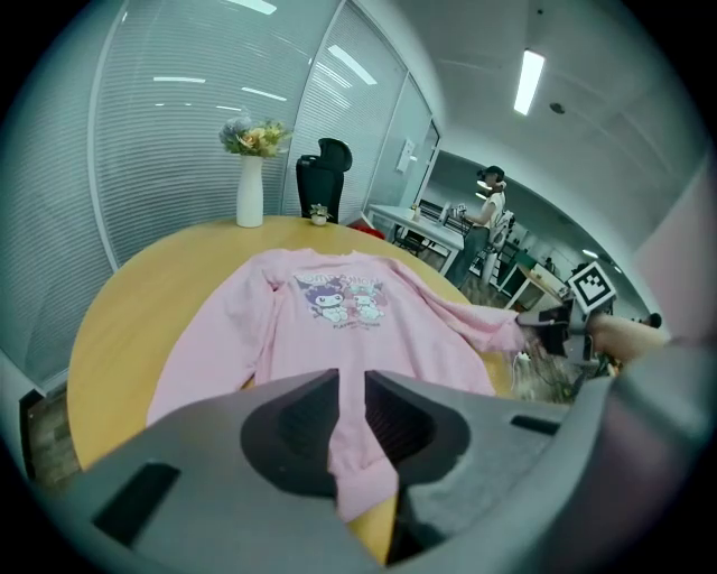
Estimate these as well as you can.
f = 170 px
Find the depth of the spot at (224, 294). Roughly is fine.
245 mm
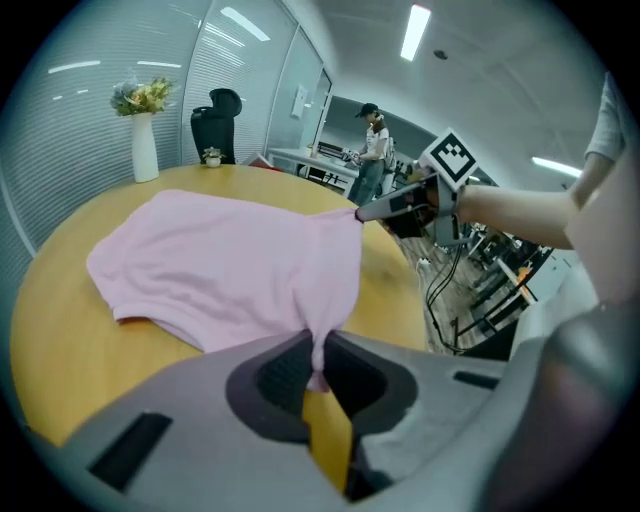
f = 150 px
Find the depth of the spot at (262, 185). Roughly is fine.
458 mm
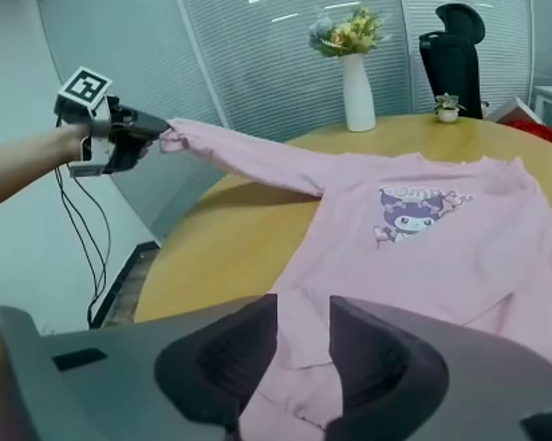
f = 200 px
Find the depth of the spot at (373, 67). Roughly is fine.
792 mm
